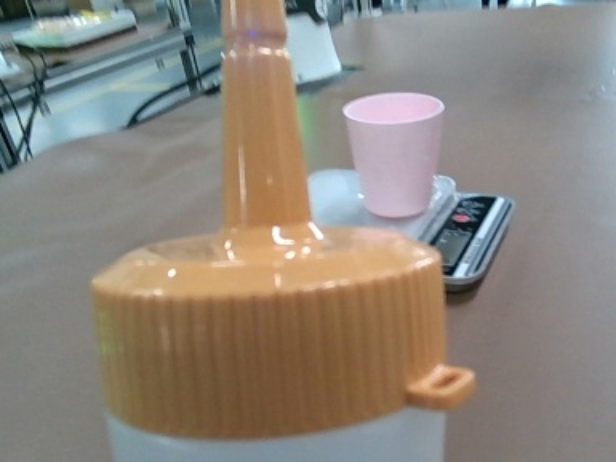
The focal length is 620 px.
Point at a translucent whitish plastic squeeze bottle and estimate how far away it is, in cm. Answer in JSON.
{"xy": [272, 347], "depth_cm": 7.3}
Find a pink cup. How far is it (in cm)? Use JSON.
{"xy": [394, 128], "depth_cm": 44.9}
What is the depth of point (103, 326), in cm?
8.2
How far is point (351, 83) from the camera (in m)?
1.048
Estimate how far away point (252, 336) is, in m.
0.073
